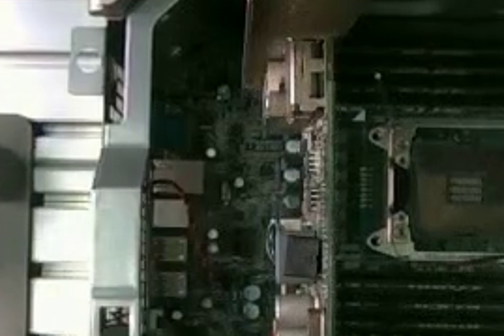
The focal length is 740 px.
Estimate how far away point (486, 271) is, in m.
0.389
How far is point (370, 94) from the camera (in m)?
0.393
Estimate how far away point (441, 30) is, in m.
0.393
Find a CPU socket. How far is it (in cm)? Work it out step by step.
Pixel: (461, 190)
Edges: (456, 122), (456, 258)
Span in the image = 258 - 122 = 136 px
Real span ≈ 7.2 cm
Distance = focal length * real span / span in the image = 740 * 7.2 / 136 = 39.2 cm
